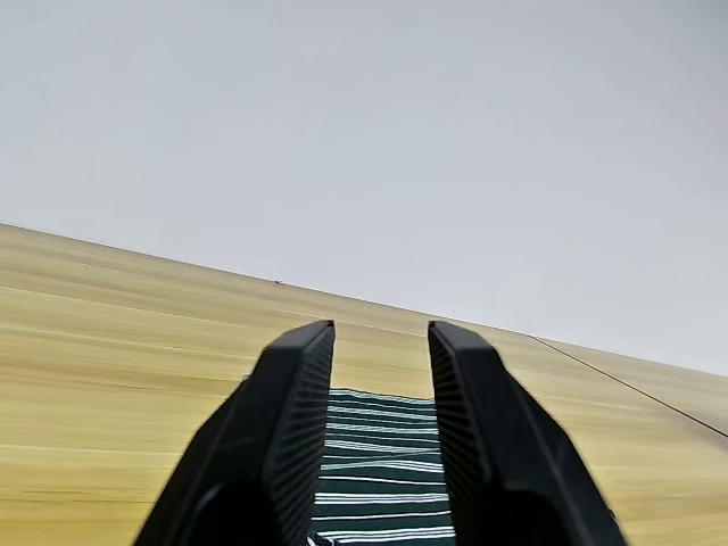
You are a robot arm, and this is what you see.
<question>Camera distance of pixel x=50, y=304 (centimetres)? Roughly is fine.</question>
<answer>42 cm.</answer>
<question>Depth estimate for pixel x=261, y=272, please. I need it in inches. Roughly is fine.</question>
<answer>32 in.</answer>
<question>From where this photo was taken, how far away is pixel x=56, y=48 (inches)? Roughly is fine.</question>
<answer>23 in.</answer>
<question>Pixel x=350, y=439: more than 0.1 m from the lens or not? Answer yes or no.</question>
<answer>Yes.</answer>
